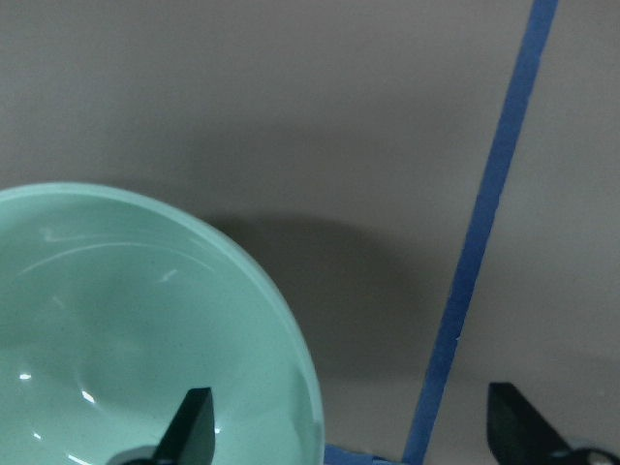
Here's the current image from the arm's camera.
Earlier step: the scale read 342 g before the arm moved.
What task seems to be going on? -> Possibly reaching for a pale green dish
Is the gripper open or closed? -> The gripper is open.
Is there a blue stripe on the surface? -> Yes, a blue stripe runs along the surface.
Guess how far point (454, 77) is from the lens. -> 184 mm
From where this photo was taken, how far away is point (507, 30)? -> 179 mm
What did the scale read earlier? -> 342 g
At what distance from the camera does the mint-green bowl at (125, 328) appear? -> 193 mm
